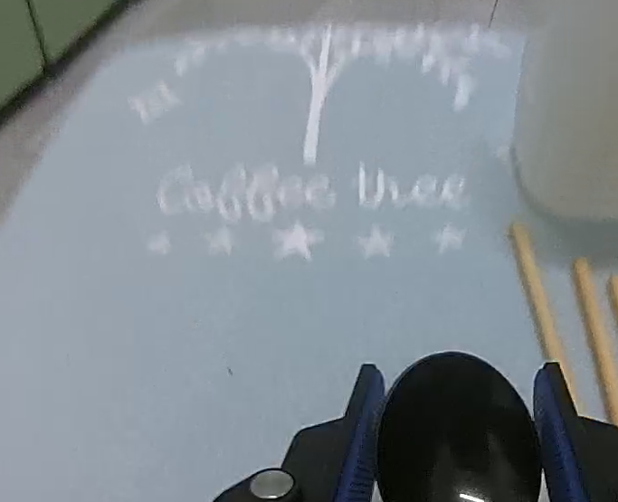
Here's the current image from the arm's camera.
The spot at column 431, row 404 or the spot at column 245, row 249: which one is nearer the camera?
The spot at column 431, row 404.
Depth order question: does the spot at column 571, row 39 come after the spot at column 336, row 66 going away from the camera? Answer yes or no.
No.
Length of the straight line joining the spot at column 529, row 125 and the spot at column 393, row 20?
Roughly 134.7 cm.
Does the spot at column 43, row 123 appear closer to the camera than the spot at column 529, row 125 in this picture? Answer yes or no.
No.
